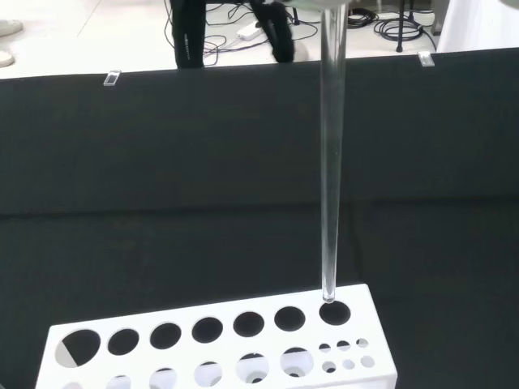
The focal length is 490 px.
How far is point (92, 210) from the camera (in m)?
0.573
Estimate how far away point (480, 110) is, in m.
0.685
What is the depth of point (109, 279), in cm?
49.4
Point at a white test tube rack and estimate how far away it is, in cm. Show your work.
Position in the image: (210, 348)
Endpoints: (48, 336), (384, 336)
Apparent span = 384 - 48 = 336 px
True span ≈ 23.5 cm
Depth = focal length · true span / apparent span = 490 · 23.5 / 336 = 34.3 cm
